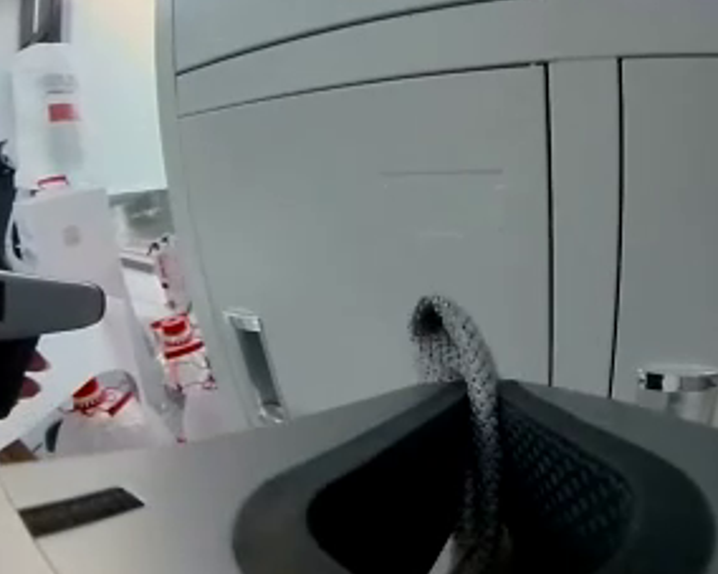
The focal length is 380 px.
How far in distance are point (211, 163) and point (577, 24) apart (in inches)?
9.65

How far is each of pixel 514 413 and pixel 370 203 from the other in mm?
137

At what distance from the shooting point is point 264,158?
234 millimetres

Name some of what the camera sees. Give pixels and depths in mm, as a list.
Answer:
- thin grey cloth (481, 410): 102 mm

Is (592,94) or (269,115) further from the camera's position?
(269,115)

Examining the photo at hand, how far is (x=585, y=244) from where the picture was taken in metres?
0.147

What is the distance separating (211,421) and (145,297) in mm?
1020

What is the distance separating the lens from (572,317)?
0.165 m

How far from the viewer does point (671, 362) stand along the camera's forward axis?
146 mm

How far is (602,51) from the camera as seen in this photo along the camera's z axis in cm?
11.0

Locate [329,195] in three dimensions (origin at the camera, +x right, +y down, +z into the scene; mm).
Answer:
(-17, -50, 216)

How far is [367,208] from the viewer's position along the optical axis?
204mm

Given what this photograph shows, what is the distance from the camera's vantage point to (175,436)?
3.011ft

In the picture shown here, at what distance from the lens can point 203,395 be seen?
0.804m

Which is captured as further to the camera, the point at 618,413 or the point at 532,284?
the point at 532,284

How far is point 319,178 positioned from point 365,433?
15.9cm

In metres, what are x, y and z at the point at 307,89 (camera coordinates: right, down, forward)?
(-0.034, -0.105, 0.198)
